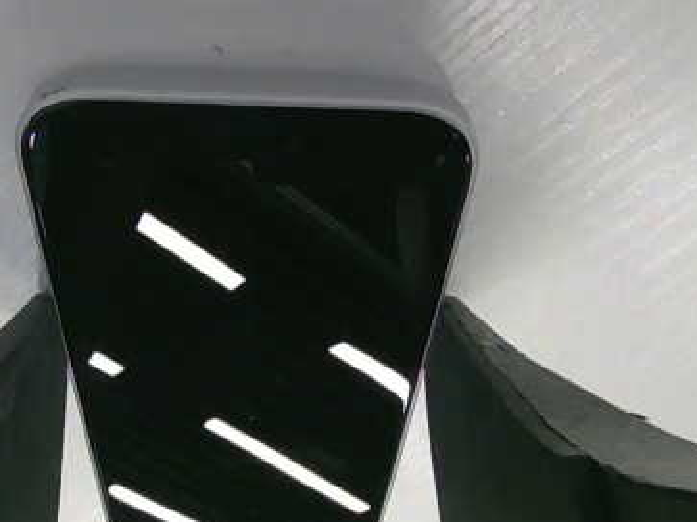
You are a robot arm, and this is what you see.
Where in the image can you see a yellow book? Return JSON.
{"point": null}
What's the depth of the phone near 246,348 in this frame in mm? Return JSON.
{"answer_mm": 143}
